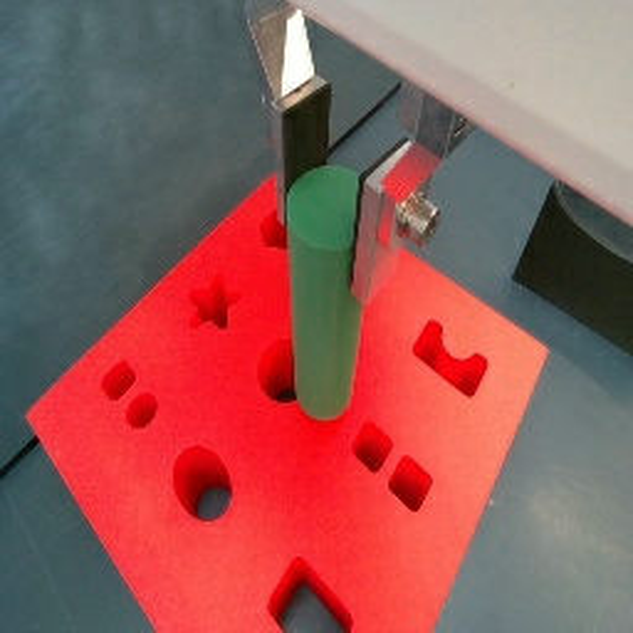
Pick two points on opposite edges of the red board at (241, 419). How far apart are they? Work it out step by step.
Actual size ≈ 23.8 cm
Edges: (99, 344), (471, 540)
Size in the image = √((471 - 99)² + (540 - 344)²) = 420 px
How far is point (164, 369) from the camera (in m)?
0.244
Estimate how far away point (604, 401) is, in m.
0.279
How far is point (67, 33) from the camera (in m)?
0.286
